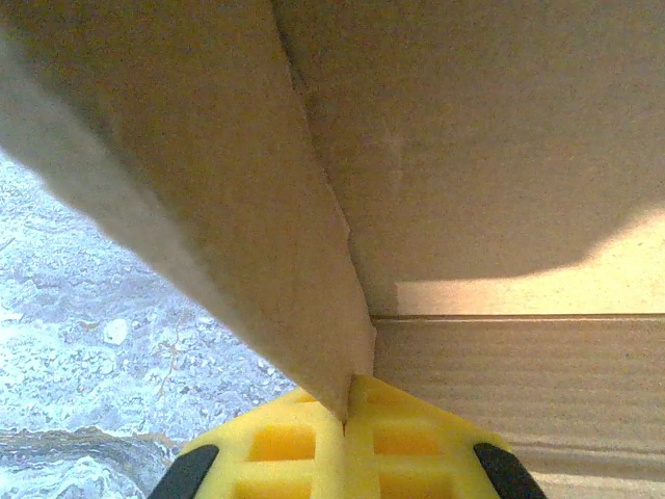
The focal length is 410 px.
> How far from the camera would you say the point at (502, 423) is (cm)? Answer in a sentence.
The distance from the camera to the point at (502, 423) is 11.4 cm.
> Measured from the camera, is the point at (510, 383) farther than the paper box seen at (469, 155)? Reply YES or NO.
YES
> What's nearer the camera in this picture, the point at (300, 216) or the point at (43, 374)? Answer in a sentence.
Between the point at (300, 216) and the point at (43, 374), the one more in the foreground is the point at (300, 216).
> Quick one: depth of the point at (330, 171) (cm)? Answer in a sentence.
The photo places the point at (330, 171) at a depth of 8.0 cm.
